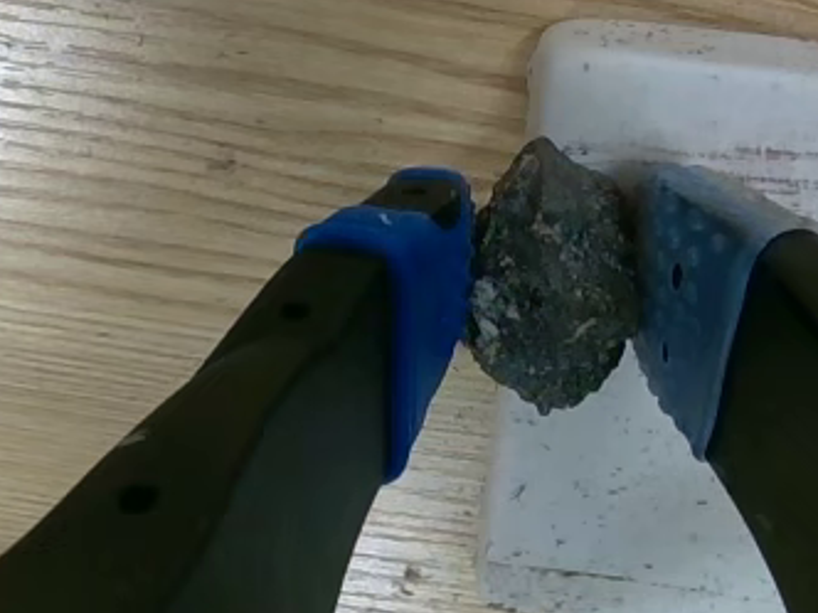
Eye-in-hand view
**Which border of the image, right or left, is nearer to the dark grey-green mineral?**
right

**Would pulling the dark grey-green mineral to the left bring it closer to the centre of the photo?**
yes

